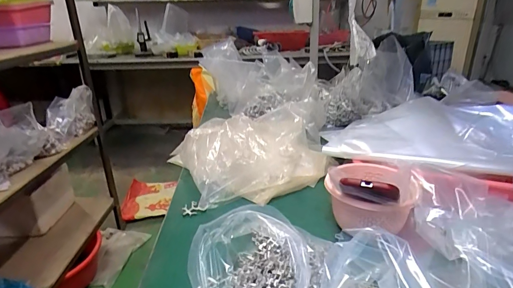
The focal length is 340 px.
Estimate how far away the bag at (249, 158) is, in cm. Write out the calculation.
Edge pixels: (170, 162), (309, 145)
Actual size ≈ 32.5 cm
Size in pixels = √((309 − 170)² + (162 − 145)²) = 140 px
Depth = focal length × actual size / size in pixels = 340 × 32.5 / 140 = 78.9 cm
